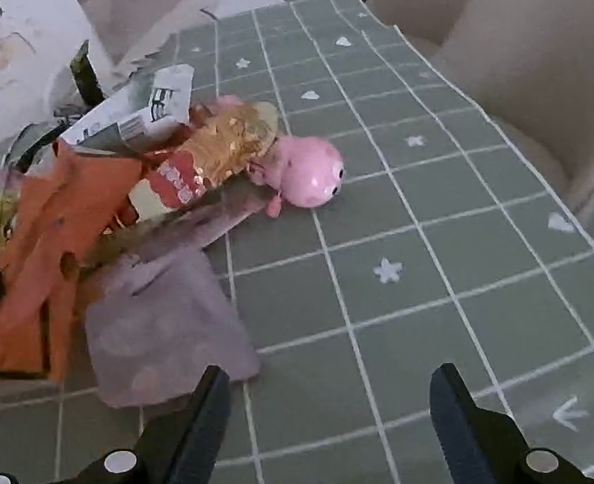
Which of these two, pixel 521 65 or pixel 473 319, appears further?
pixel 521 65

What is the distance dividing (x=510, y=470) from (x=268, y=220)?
0.651ft

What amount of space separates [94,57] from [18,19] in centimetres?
12.9

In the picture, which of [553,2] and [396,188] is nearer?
[396,188]

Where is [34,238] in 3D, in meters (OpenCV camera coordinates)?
(-0.127, -0.003, 0.188)

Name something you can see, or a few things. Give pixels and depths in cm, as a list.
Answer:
- pink pig toy (308, 170): 22.6 cm
- lilac wrapper (164, 335): 19.4 cm
- green checked tablecloth (401, 285): 20.3 cm

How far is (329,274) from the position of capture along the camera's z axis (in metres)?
0.216

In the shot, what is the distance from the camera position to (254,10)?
21.34 inches

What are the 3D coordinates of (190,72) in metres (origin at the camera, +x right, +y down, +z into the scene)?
(-0.077, -0.122, 0.298)

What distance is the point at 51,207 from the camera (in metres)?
0.198

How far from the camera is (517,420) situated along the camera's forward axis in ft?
0.484

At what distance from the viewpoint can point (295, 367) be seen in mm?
185

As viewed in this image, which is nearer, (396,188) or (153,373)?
(153,373)

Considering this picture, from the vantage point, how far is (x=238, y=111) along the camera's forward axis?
235mm

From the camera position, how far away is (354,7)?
485 millimetres

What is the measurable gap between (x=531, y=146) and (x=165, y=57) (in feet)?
2.197

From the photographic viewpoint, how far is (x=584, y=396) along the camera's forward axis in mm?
146

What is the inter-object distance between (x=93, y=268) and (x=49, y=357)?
0.057 m
